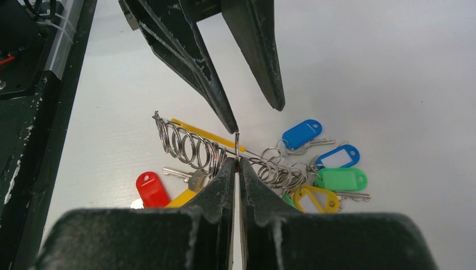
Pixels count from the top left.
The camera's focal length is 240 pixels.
The red-tagged key lies, in relation to the blue tag seen at (301,134), on the left side of it in the image.
In image terms, the vertical direction the blue tag seen at (301,134) must move to reach the red-tagged key is down.
In this photo, the way the red-tagged key must go, left or right, to reach the green tag seen at (342,179) is right.
Sliding the green tag seen at (342,179) over to the blue tag seen at (301,134) would move it in the image in this vertical direction: up.
